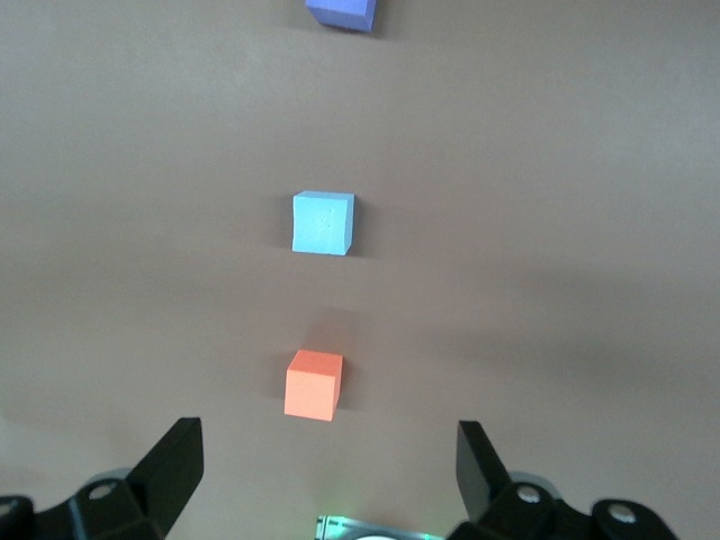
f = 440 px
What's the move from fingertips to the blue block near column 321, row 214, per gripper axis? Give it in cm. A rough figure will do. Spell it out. left by three centimetres, up by nine centimetres and forward by thirty-one centimetres
